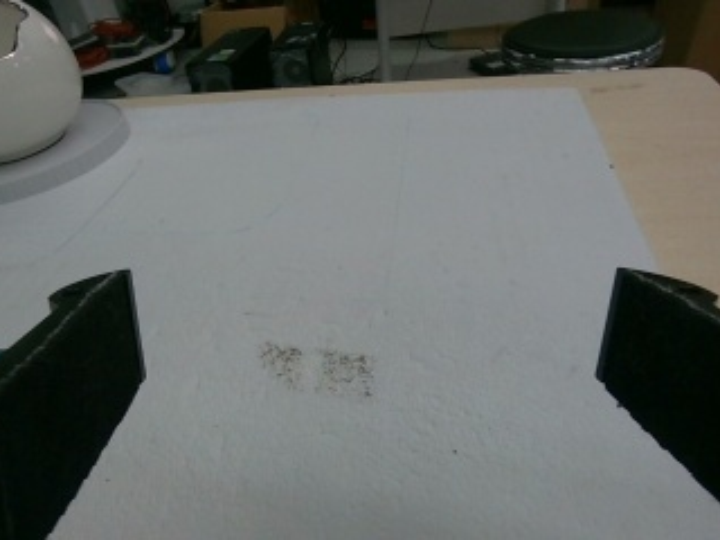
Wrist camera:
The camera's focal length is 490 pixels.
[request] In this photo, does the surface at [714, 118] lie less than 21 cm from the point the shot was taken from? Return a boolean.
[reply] False
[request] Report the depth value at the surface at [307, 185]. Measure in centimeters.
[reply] Depth: 31.6 cm.
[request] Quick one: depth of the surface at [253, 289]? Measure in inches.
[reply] Roughly 9.7 in.
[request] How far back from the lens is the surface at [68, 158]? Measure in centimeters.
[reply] Around 35.2 cm.
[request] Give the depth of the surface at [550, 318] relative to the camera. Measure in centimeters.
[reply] 21.8 cm, roughly.
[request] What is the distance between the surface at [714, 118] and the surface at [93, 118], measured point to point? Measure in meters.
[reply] Around 0.493 m, point to point.
